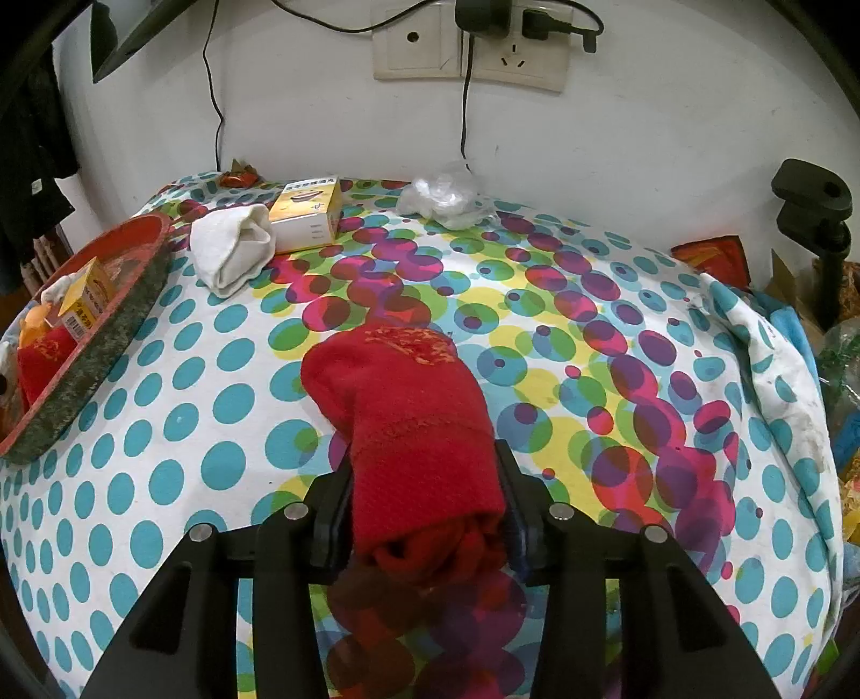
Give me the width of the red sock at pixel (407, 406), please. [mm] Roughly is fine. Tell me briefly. The red sock at pixel (407, 406) is roughly 41mm across.
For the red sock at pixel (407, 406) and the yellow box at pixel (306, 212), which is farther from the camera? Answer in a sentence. Looking at the red sock at pixel (407, 406) and the yellow box at pixel (306, 212), the one further back is the yellow box.
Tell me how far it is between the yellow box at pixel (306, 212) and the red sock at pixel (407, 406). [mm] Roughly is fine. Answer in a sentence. In the real scene, the yellow box at pixel (306, 212) and the red sock at pixel (407, 406) are separated by 190mm, point to point.
